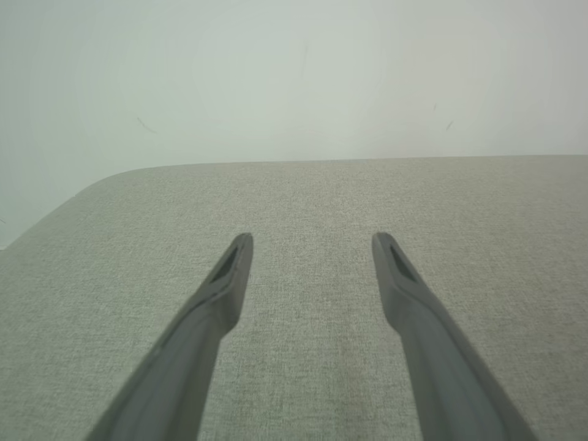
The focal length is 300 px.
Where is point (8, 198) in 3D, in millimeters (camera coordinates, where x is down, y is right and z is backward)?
(-53, -669, -702)

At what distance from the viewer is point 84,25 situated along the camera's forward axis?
1.703 ft

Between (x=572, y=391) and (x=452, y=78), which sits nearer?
(x=572, y=391)

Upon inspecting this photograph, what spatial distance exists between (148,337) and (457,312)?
0.673 ft

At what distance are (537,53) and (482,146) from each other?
0.173 metres

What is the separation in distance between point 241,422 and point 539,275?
8.97 inches

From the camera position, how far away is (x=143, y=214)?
0.327 m

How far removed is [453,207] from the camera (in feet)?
0.937

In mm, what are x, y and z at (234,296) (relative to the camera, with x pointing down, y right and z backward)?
(22, -17, -86)

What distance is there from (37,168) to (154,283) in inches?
25.25

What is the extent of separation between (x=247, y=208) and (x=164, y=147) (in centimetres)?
40.0

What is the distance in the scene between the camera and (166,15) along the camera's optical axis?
1.659 ft

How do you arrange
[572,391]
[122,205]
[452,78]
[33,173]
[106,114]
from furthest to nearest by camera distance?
[33,173]
[106,114]
[452,78]
[122,205]
[572,391]

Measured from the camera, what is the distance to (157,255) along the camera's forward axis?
260 mm

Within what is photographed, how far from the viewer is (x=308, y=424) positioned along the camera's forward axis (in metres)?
0.146

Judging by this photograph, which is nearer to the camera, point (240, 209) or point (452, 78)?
point (240, 209)

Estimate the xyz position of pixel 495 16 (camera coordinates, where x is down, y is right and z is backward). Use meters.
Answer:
(-0.338, 0.333, -0.468)

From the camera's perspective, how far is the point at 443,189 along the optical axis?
319 mm

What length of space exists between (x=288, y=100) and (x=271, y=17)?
0.434ft

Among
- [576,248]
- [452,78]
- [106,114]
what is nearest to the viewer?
[576,248]

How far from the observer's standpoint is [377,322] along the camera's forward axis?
186 mm

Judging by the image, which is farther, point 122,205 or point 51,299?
point 122,205

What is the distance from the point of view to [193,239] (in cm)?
27.4
